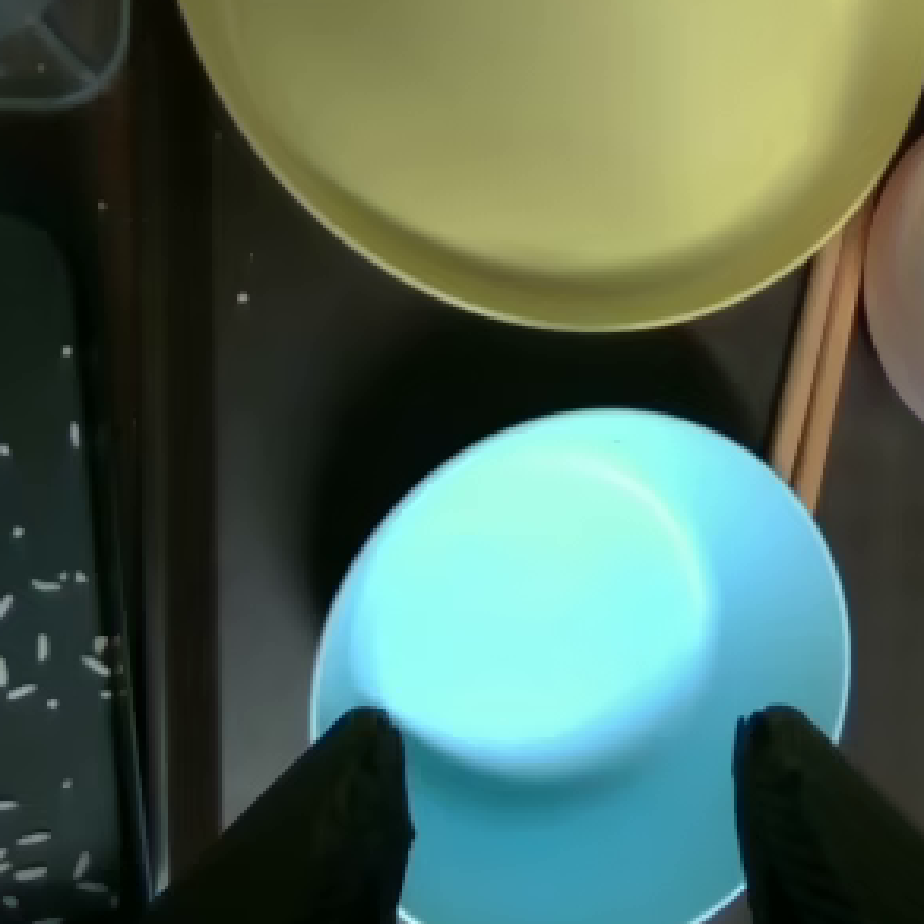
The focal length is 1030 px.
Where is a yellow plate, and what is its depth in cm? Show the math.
Pixel: (564, 33)
Edge pixels: (213, 77), (922, 77)
Span in pixels = 922 - 213 = 709 px
Actual span ≈ 17.0 cm
Depth = focal length × actual span / span in pixels = 1030 × 17.0 / 709 = 24.7 cm
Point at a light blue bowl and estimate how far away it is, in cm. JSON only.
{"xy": [593, 596], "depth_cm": 25.9}
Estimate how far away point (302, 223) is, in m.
0.23
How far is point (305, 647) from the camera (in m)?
0.24
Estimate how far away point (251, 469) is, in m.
0.23
